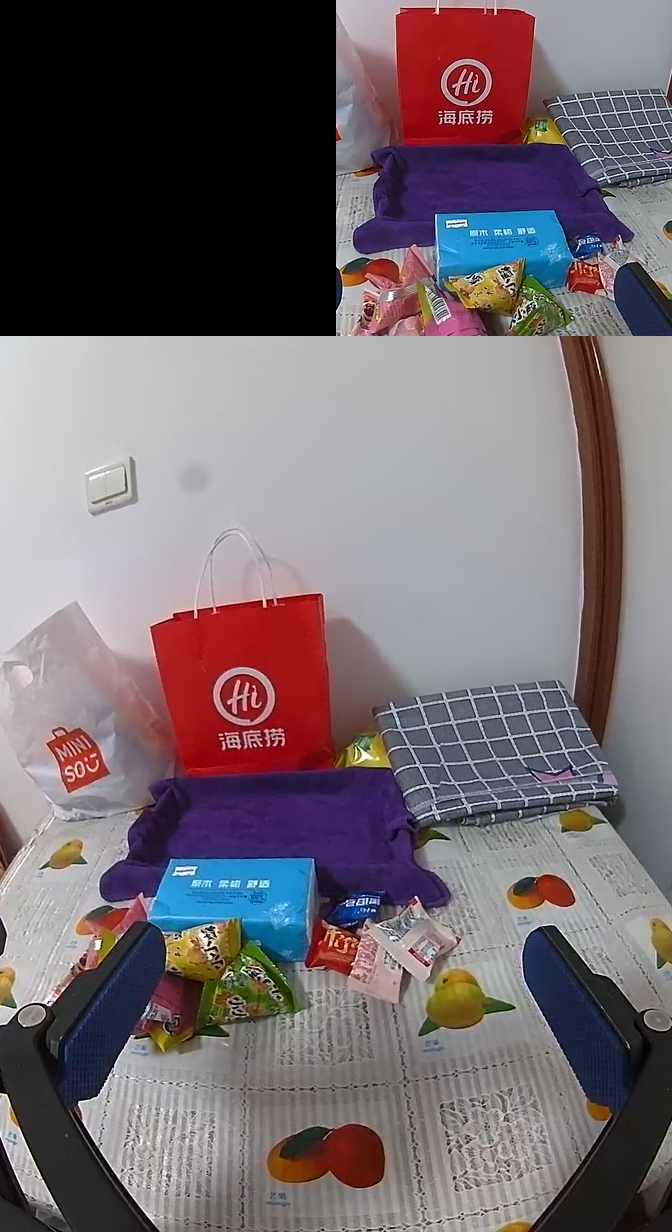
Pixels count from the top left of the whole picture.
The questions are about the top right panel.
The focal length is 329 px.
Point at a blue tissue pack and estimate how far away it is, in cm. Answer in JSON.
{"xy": [501, 246], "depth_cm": 36.0}
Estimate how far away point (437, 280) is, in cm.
34.8
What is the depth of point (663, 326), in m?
0.072
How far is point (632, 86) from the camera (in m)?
0.745
